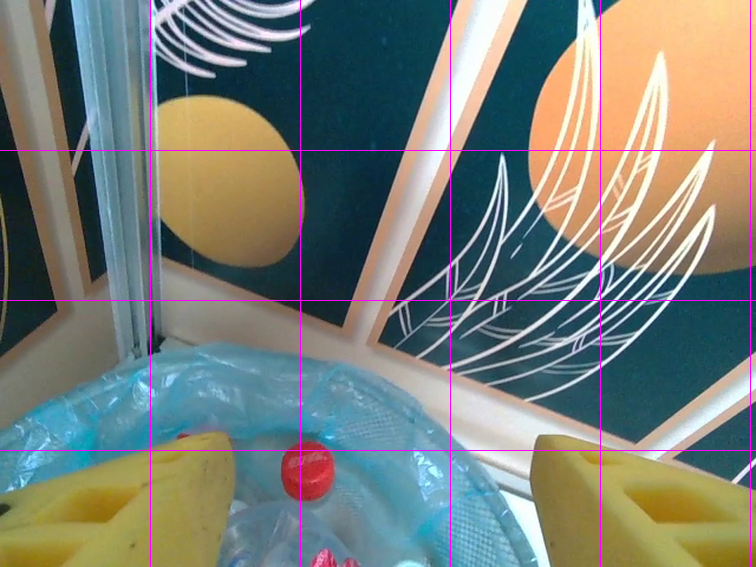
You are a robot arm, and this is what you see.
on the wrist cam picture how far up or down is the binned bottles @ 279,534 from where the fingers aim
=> 12.5 centimeters down.
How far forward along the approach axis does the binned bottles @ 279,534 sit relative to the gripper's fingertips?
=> Approximately 7.1 centimeters.
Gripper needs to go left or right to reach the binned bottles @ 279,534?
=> Left.
